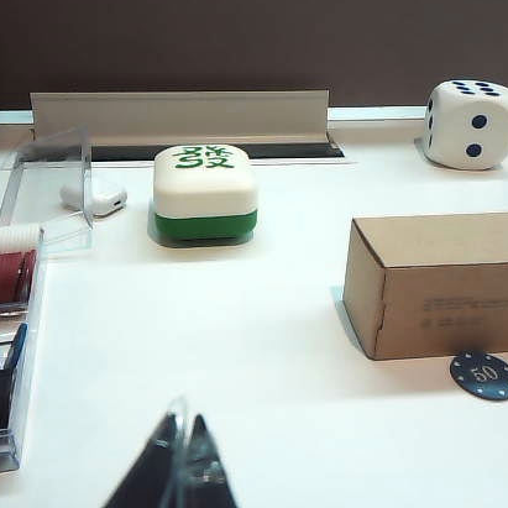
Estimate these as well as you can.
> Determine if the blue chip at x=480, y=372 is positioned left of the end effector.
nope
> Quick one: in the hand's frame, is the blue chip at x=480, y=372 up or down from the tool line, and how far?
down by 16.6 centimeters
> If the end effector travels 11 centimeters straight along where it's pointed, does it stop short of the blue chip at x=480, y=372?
yep
